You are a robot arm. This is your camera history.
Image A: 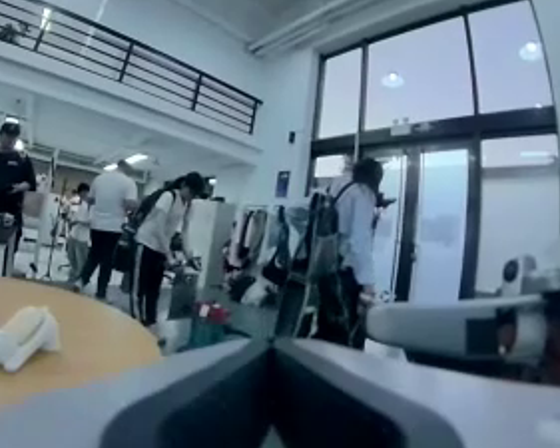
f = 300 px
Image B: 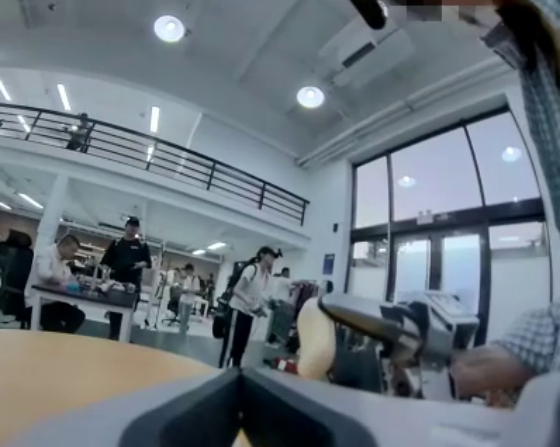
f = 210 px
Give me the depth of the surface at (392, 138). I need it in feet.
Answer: Close to 13.0 ft.
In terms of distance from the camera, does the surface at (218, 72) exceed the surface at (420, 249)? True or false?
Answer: True
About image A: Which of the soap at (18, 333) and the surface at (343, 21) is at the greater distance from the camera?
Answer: That's the surface at (343, 21).
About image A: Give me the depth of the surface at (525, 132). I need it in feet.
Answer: About 8.6 ft from the camera.
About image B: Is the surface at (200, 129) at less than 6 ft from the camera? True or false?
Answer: False
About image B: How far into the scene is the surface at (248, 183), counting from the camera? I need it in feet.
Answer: Roughly 14.3 ft.
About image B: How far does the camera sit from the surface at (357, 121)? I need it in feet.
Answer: I'd say 14.3 ft.
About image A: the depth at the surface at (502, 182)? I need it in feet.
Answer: Close to 9.1 ft.
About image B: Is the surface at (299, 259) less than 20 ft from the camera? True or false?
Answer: True
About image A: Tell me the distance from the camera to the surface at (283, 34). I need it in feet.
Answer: About 14.1 ft.
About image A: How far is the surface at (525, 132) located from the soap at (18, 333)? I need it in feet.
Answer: I get 12.8 ft.
